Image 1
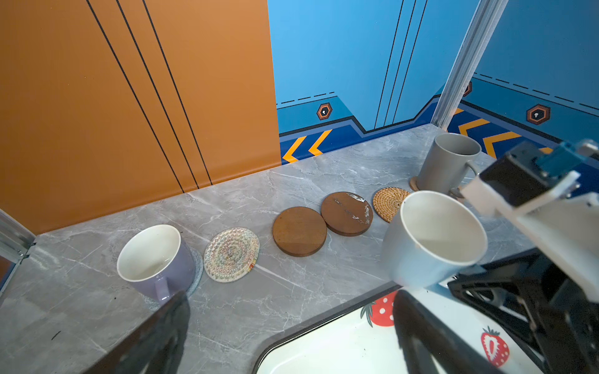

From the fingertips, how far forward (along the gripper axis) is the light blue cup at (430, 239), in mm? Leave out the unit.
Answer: 149
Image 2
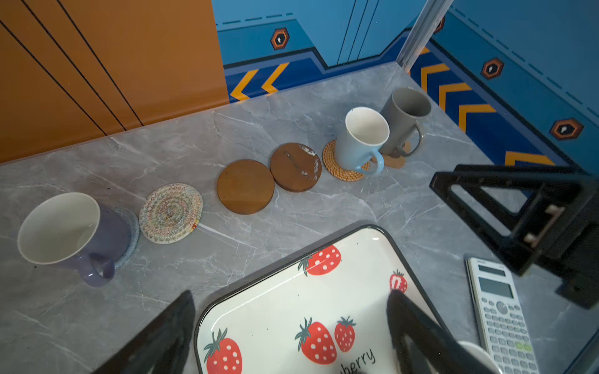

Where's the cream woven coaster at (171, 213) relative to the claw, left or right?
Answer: left
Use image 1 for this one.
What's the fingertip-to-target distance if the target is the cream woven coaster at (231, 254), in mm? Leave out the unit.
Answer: 329
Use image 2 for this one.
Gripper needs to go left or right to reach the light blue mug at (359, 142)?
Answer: right
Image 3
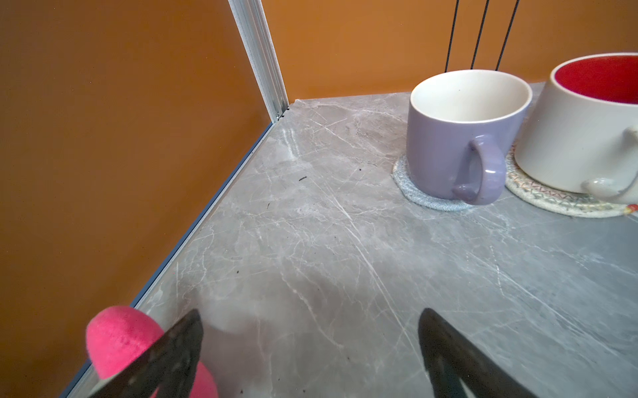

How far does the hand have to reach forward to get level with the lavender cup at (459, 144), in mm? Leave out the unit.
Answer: 110
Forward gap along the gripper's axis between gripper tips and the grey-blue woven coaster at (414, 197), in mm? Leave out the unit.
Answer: 152
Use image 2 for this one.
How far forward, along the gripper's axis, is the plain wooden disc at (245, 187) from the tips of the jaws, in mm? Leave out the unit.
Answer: 299
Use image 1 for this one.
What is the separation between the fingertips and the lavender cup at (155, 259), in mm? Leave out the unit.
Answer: 368
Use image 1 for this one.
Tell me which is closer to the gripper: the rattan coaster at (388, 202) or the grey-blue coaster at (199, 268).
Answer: grey-blue coaster
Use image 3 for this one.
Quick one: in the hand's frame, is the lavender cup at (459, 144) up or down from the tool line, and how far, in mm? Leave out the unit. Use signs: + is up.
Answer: +43
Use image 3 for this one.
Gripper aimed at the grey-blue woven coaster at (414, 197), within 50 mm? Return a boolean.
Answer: False
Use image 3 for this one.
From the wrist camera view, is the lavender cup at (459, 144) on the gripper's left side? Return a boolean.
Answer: False
